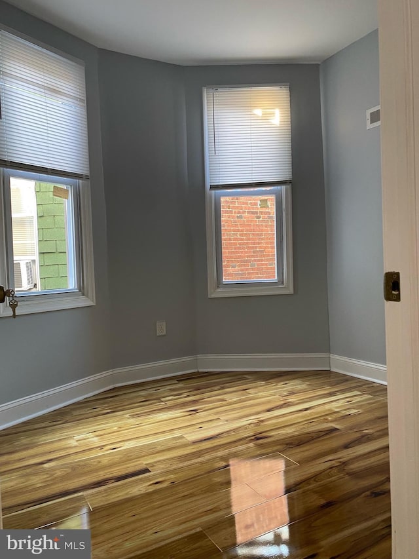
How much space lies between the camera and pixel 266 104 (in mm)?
4109

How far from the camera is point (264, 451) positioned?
2.44 metres

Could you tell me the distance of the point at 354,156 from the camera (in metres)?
3.79

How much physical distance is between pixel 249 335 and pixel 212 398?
0.92 meters

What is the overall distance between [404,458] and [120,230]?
3.15 m

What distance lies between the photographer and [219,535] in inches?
67.4

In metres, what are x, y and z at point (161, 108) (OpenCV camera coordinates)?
(-0.41, -1.44, 4.00)

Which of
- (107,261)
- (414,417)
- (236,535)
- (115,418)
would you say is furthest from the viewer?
(107,261)

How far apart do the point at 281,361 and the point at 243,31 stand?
2677 mm

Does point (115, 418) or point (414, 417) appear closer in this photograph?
point (414, 417)

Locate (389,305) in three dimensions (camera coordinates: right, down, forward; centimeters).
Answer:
(39, 6, 102)

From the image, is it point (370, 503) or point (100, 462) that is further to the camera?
point (100, 462)

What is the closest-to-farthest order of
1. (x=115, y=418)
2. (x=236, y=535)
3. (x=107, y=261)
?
(x=236, y=535)
(x=115, y=418)
(x=107, y=261)

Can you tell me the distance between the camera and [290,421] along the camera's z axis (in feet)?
9.49

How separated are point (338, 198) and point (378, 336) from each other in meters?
1.19

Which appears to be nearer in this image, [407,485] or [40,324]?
[407,485]

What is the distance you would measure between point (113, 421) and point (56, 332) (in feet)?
2.56

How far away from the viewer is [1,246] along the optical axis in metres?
2.99

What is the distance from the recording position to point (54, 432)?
286 centimetres

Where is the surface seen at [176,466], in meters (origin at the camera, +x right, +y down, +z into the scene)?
(-0.16, 0.91, 2.32)

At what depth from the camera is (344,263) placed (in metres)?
3.95

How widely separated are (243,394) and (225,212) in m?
1.61

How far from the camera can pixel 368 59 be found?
3604 millimetres
